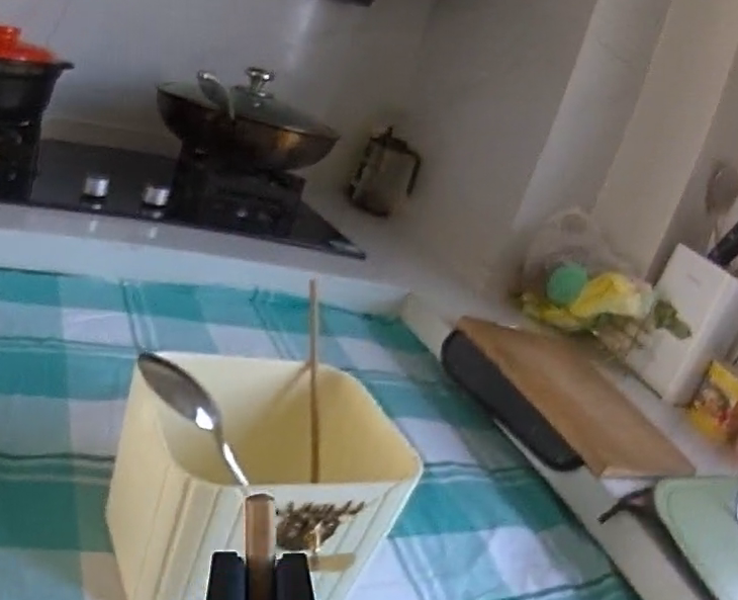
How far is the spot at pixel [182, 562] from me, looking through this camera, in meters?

0.302 m

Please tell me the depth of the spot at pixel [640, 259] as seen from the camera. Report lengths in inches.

42.1 in

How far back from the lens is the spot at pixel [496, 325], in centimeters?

88.9 cm

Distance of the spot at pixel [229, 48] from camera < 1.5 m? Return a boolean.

true

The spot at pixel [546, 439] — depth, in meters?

0.671 m

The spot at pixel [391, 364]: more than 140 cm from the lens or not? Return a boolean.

false

